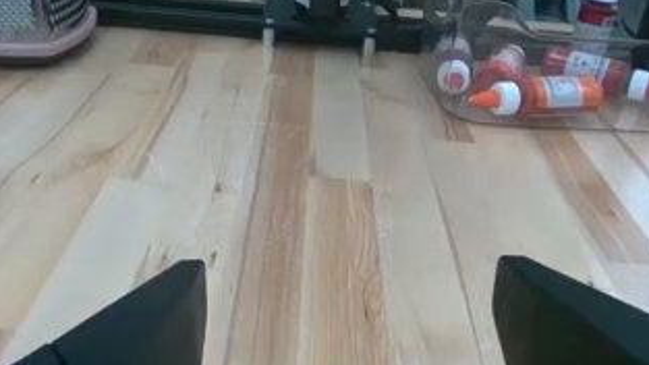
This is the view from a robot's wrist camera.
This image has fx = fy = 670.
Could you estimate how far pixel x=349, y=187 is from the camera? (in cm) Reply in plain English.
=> From the viewpoint of this photo, pixel x=349, y=187 is 46.1 centimetres away.
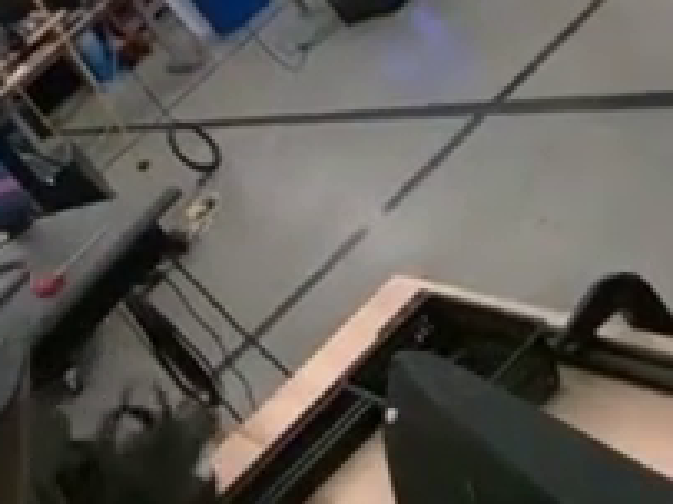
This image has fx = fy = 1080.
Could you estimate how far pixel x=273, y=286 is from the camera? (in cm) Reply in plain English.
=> From the viewpoint of this photo, pixel x=273, y=286 is 371.9 centimetres away.
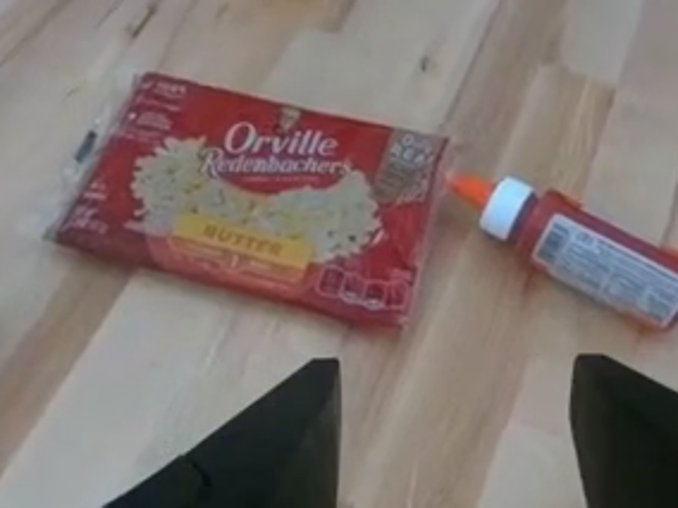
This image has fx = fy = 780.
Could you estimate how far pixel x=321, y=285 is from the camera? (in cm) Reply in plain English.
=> From the viewpoint of this photo, pixel x=321, y=285 is 33.6 centimetres away.
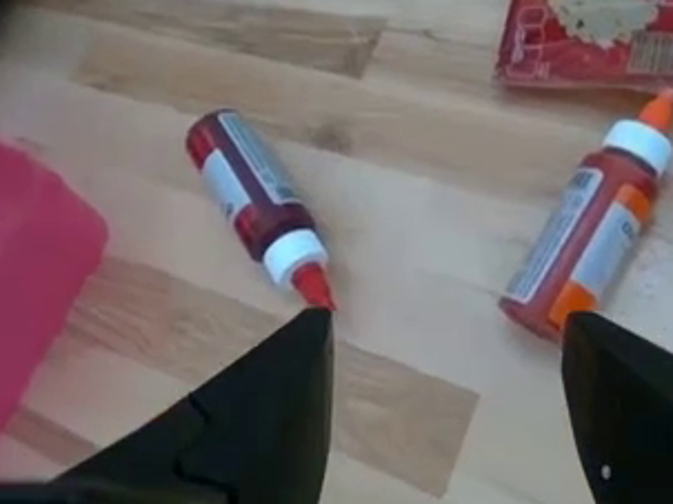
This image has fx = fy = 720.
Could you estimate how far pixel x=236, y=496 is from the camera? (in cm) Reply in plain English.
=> From the viewpoint of this photo, pixel x=236, y=496 is 6.3 centimetres away.
